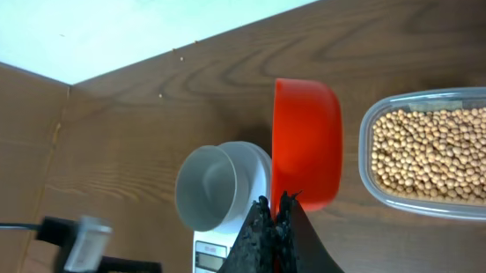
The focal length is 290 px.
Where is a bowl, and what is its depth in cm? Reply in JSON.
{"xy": [470, 97], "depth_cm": 27.0}
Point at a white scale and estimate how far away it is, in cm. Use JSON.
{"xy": [212, 246], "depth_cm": 44.8}
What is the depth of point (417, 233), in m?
0.322
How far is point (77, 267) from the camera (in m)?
0.251
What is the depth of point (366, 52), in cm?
41.3
